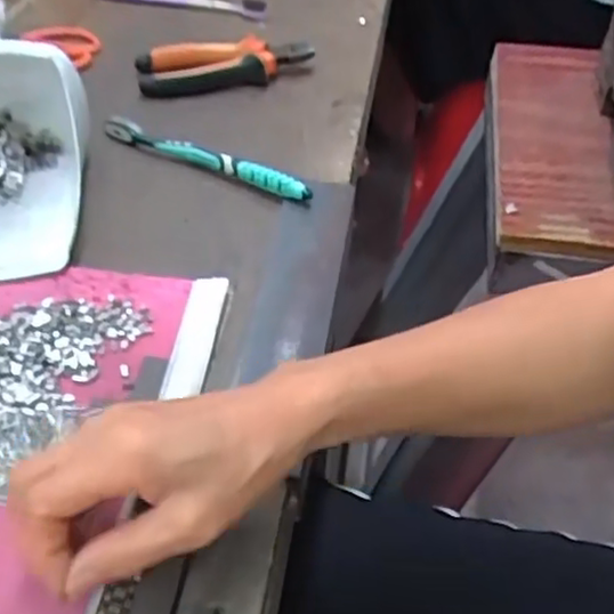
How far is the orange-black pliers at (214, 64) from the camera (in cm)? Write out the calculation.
Opposite edges: (138, 75), (315, 52)
Real span across the line of sight ~ 15.8 cm
Span in pixels = sqrt((315 - 138)**2 + (75 - 52)**2) = 178 px
Focal length ~ 770 px
Distance from the camera = focal length * real span / span in pixels = 770 * 15.8 / 178 = 68.3 cm
